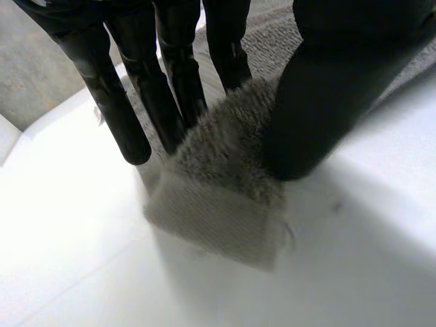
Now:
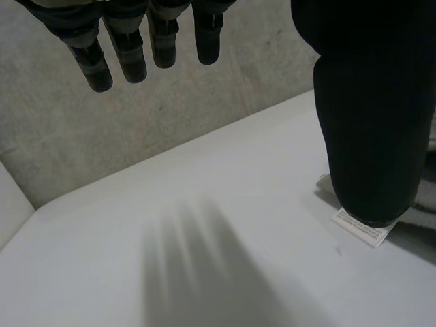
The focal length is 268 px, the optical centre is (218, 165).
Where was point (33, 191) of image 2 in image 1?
[13, 113]
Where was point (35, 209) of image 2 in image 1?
[22, 131]
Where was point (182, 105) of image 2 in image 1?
out of view
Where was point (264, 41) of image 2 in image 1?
out of view
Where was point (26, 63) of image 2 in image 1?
out of view
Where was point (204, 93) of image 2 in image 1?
out of view
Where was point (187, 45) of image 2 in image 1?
out of view
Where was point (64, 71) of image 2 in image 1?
out of view
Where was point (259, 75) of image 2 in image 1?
out of view
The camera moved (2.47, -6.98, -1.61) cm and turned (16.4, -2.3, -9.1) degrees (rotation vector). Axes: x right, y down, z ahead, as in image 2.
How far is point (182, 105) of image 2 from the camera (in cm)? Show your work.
Same point in image 1: out of view, so can't triangulate
Depth by eye ≈ 64.6 cm
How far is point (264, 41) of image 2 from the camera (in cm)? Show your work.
Same point in image 1: out of view, so can't triangulate
Depth by eye ≈ 65.7 cm
